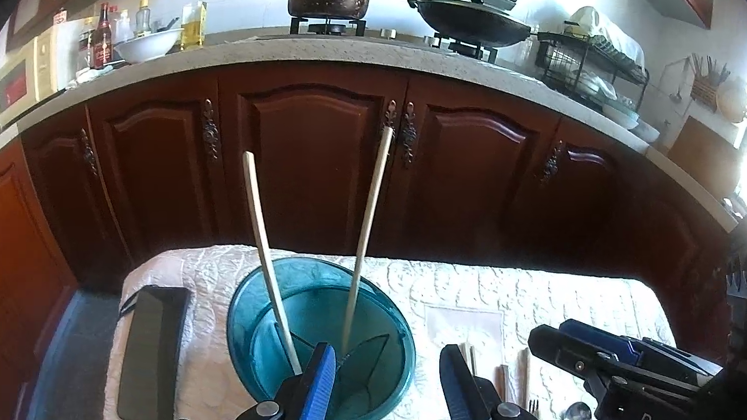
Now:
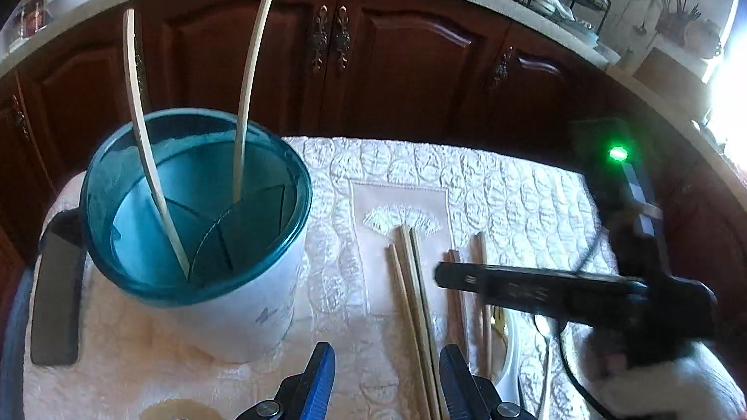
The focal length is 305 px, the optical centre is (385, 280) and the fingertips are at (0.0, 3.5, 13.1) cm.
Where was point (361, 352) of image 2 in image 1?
out of view
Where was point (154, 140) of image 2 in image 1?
[280, 281]
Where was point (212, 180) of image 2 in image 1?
[324, 318]
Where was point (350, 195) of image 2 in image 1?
[424, 317]
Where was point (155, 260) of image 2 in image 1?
[274, 377]
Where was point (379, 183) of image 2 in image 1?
[449, 307]
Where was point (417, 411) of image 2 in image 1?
out of view
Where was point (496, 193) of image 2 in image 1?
[543, 312]
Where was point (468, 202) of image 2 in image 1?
[519, 322]
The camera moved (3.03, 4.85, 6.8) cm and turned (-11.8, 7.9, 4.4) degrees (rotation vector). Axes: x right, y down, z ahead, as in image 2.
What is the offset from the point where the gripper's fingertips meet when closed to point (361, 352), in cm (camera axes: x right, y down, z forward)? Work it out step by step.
Match in image 1: out of view, so can't triangulate
Depth ≈ 22.1 cm
Right of the camera = (x - centre x) × depth / focal length = (361 - 385) × 22.1 / 305 = -1.7 cm
Down from the camera = (y - centre y) × depth / focal length = (352 - 280) × 22.1 / 305 = 5.2 cm
Offset = (right, down, depth) - fingertips = (-1.7, 5.2, 22.1) - (0.0, 3.5, 13.1) = (-1.7, 1.7, 9.0) cm
Between the fingers? no
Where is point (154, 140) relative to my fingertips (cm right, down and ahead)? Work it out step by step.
Match in image 1: (280, 281)
Lens distortion: too large to triangulate
Depth ≈ 12.7 cm
Right of the camera ≈ -13.6 cm
Down from the camera ≈ -8.3 cm
Offset = (right, down, depth) - fingertips = (-13.6, -8.3, 12.7) - (0.0, 3.5, 13.1) = (-13.6, -11.8, -0.4) cm
Between the fingers? no
